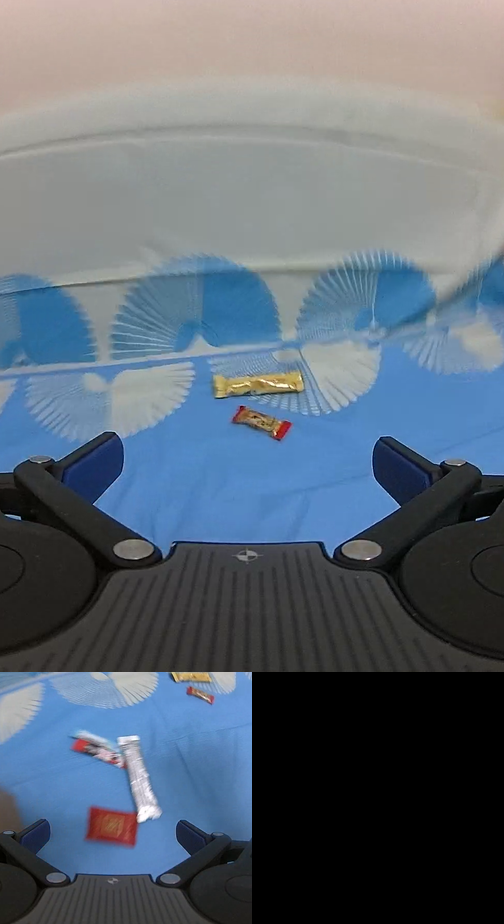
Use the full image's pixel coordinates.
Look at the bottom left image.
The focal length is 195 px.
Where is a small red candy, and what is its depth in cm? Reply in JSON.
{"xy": [200, 695], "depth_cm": 41.5}
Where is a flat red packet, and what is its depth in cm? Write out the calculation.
Position in the image: (111, 826)
Opposite edges: (87, 823), (137, 830)
Size in pixels = sqrt((137 - 87)^2 + (830 - 823)^2) = 50 px
Real size ≈ 7.7 cm
Depth = focal length * real size / size in pixels = 195 * 7.7 / 50 = 30.0 cm
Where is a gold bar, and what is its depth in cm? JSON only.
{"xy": [191, 677], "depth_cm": 44.2}
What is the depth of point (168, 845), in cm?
28.2
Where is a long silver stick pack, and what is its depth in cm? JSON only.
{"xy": [139, 779], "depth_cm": 32.3}
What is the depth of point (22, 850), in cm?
7.5
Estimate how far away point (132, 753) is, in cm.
34.5
